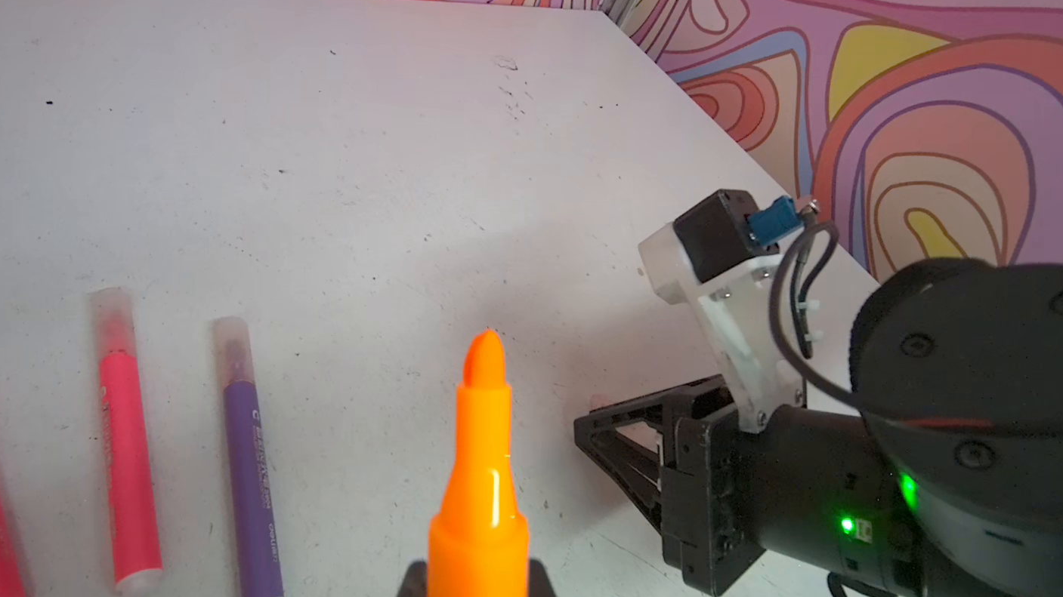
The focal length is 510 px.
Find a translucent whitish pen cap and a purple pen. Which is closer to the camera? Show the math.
Translucent whitish pen cap: at (230, 328), depth ~ 26.9 cm
Purple pen: at (260, 567), depth ~ 20.7 cm
Comparison: 20.7 < 26.9
Closer: purple pen
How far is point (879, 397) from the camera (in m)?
0.126
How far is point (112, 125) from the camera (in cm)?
32.4
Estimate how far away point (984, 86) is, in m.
0.502
